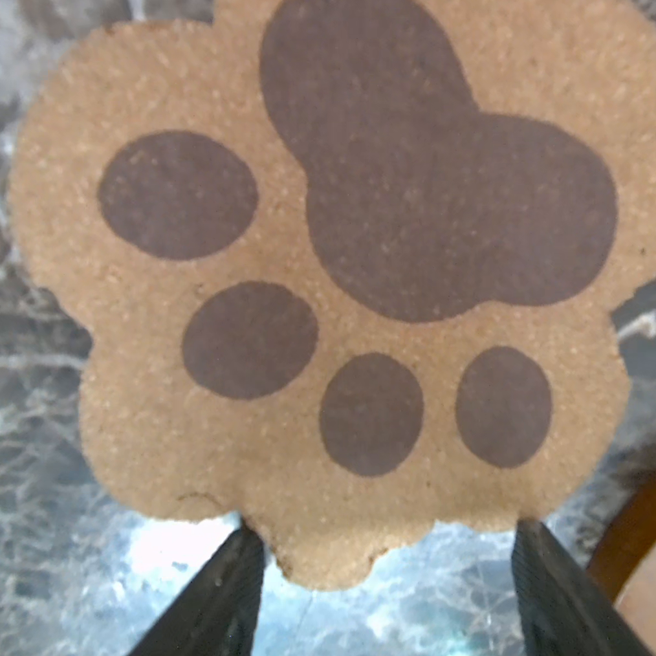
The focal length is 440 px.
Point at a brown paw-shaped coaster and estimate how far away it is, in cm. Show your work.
Position in the image: (358, 252)
Endpoints: (33, 106), (608, 319)
Span in pixels = √((608 - 33)² + (319 - 106)²) = 613 px
True span ≈ 10.4 cm
Depth = focal length · true span / span in pixels = 440 · 10.4 / 613 = 7.5 cm
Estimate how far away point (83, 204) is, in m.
0.071
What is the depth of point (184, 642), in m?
0.062
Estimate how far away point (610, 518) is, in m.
0.103
